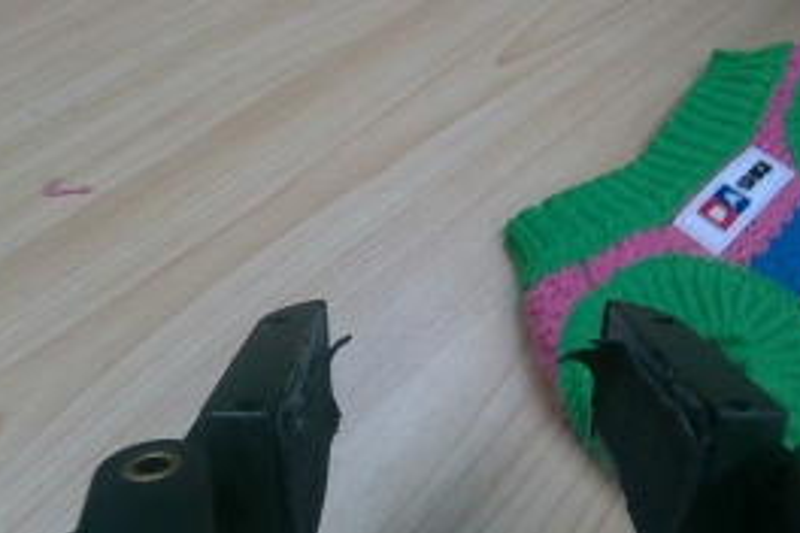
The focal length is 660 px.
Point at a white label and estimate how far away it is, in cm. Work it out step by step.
Pixel: (740, 189)
Opposite edges: (714, 179), (752, 217)
Size in the image = sqrt((752 - 714)^2 + (217 - 179)^2) = 54 px
Real size: about 1.4 cm
Depth = focal length * real size / size in the image = 660 * 1.4 / 54 = 17.1 cm
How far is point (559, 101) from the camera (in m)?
0.20
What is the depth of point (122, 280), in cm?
16.7
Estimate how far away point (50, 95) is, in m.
0.20
